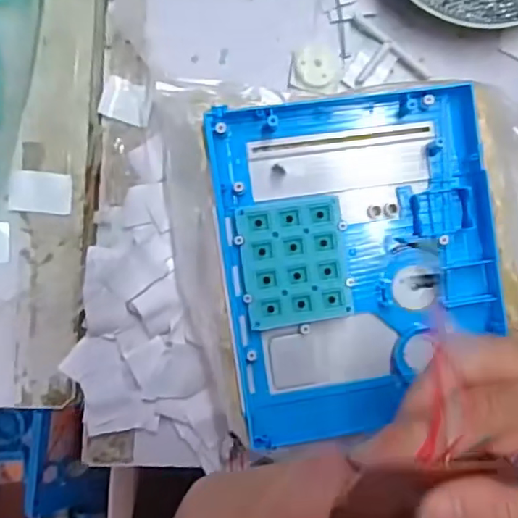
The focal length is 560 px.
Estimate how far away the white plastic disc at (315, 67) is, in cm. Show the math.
Edge pixels: (292, 68), (343, 68)
Real size ≈ 2.8 cm
Size in the image = 343 - 292 = 51 px
Distance from the camera = focal length × real size / size in the image = 560 × 2.8 / 51 = 30.7 cm
